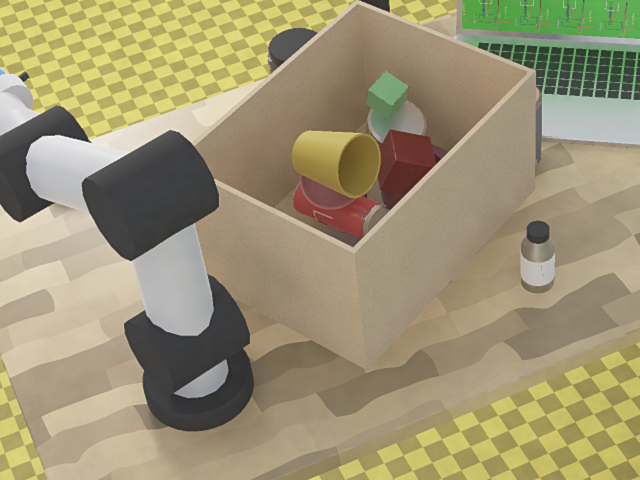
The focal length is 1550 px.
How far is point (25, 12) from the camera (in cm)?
402.3
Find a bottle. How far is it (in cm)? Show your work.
Pixel: (537, 258)
Edges: (521, 257), (554, 257)
Size in pixels = 554 - 521 = 33 px
Actual size ≈ 4.3 cm
Distance from the camera = focal length × actual size / size in pixels = 1550 × 4.3 / 33 = 202.0 cm
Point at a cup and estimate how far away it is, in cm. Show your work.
Pixel: (338, 160)
Edges: (292, 161), (379, 166)
Size in pixels = √((379 - 292)² + (166 - 161)²) = 87 px
Actual size ≈ 11.4 cm
Distance from the camera = focal length × actual size / size in pixels = 1550 × 11.4 / 87 = 203.1 cm
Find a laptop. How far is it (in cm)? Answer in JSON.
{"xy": [569, 61], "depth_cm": 238.6}
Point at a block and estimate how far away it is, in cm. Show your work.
Pixel: (387, 95)
Edges: (376, 111), (398, 79)
Size in pixels = √((398 - 376)² + (111 - 79)²) = 39 px
Actual size ≈ 5.5 cm
Distance from the camera = focal length × actual size / size in pixels = 1550 × 5.5 / 39 = 218.6 cm
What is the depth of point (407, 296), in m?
2.020
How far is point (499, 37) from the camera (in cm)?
244.4
